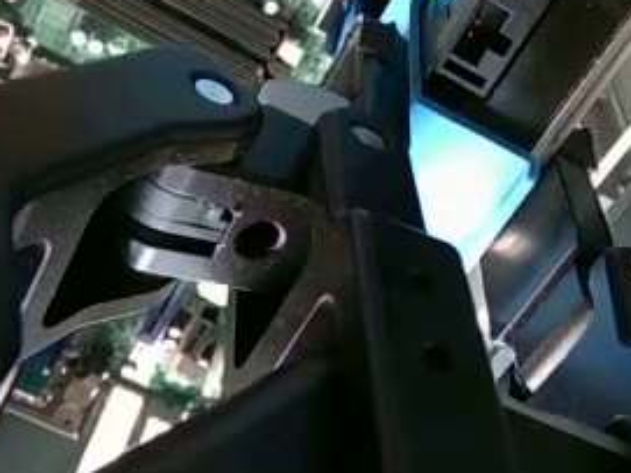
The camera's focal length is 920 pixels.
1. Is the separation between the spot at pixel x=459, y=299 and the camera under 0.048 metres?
No
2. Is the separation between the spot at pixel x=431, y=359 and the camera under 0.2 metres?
Yes
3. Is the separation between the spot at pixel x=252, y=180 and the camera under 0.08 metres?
No
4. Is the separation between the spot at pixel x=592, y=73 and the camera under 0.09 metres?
No
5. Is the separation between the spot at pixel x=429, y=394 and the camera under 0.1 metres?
Yes
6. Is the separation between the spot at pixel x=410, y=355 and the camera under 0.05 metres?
No
